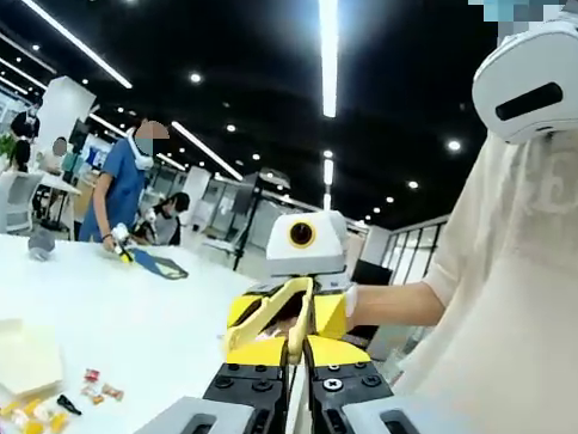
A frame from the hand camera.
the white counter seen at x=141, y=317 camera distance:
25.6 inches
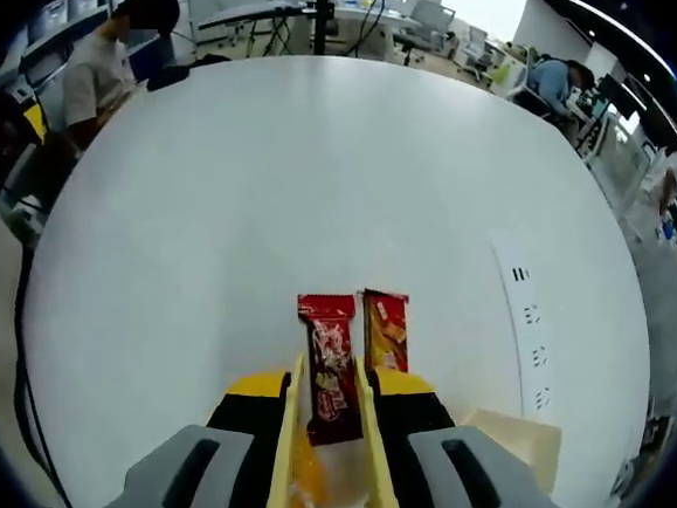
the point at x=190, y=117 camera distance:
10.0 inches
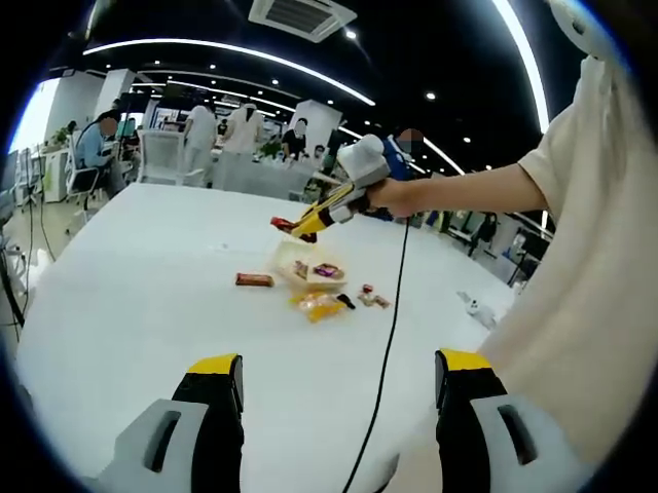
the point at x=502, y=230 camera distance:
172.5 inches
